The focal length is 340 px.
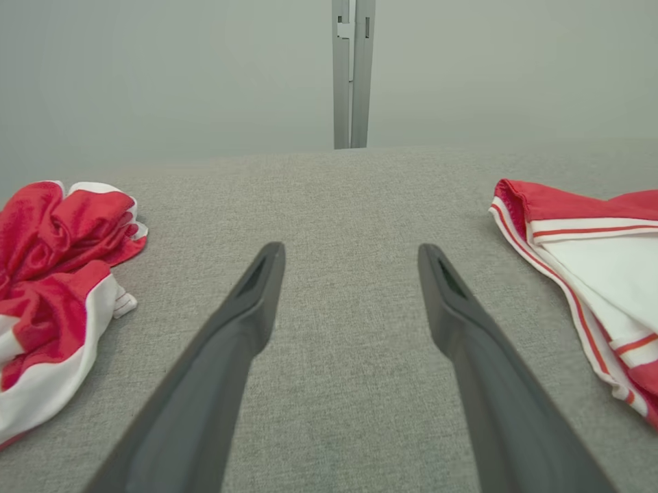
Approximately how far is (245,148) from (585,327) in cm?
67.9

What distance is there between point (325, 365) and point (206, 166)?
30.6 centimetres

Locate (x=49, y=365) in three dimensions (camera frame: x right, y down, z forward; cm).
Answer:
(-14.0, 5.9, 16.7)

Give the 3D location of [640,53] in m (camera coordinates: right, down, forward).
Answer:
(0.725, -0.449, 0.704)

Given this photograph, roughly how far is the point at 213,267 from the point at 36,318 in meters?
0.10

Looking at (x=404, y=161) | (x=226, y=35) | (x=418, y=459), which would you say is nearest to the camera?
(x=418, y=459)

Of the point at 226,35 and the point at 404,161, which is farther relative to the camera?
the point at 226,35

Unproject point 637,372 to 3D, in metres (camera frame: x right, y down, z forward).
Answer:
(0.167, 0.068, 0.171)

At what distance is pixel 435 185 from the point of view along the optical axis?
1.117 ft

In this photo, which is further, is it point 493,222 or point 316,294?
point 493,222

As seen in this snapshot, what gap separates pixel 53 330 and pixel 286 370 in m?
0.13

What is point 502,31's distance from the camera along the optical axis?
64.7 centimetres

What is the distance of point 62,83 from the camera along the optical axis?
1.971 ft

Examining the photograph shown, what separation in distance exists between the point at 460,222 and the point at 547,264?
0.243 ft

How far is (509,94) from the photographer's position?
2.397 ft

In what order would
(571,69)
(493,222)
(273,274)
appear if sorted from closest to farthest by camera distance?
(273,274) < (493,222) < (571,69)

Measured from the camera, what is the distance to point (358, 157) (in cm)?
41.8

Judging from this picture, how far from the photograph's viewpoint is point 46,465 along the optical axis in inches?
6.17

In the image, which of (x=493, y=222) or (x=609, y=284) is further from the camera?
(x=493, y=222)

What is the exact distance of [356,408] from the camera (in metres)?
0.17

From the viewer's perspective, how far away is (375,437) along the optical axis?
0.17 m

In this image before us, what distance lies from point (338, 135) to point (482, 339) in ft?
2.36

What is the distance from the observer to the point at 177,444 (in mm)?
56
